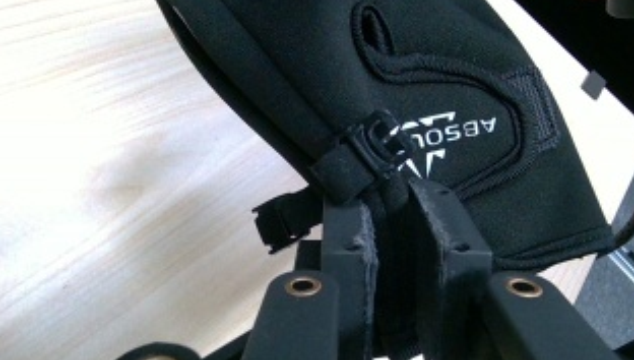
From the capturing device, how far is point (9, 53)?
25.1cm

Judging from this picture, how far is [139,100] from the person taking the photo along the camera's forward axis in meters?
0.263

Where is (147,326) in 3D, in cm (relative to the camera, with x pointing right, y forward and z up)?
(-7.8, 20.7, -6.7)

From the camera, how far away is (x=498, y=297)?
6.7cm

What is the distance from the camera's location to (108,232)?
0.222 meters

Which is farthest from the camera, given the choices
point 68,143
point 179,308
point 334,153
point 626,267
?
point 626,267

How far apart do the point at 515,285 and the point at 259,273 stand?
18.0cm

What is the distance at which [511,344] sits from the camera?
6.0 centimetres

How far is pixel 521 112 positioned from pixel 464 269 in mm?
73

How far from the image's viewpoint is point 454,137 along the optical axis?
0.366 ft

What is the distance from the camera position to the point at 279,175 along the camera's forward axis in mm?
270

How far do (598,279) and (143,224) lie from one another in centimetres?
129.1

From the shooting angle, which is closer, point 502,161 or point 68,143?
point 502,161

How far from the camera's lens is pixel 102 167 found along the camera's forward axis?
237 millimetres

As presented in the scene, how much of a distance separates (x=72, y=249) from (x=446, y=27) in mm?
191

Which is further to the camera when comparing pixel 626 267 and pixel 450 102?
pixel 626 267

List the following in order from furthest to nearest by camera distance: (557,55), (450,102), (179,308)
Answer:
(557,55) > (179,308) > (450,102)

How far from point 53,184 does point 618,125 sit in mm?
490

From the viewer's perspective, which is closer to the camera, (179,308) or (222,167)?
(179,308)

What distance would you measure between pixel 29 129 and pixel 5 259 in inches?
2.73

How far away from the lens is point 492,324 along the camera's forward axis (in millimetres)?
66

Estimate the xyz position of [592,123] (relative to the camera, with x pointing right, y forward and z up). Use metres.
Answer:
(0.273, 0.418, 0.057)

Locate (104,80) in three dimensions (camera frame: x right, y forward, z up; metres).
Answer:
(-0.121, 0.262, 0.057)
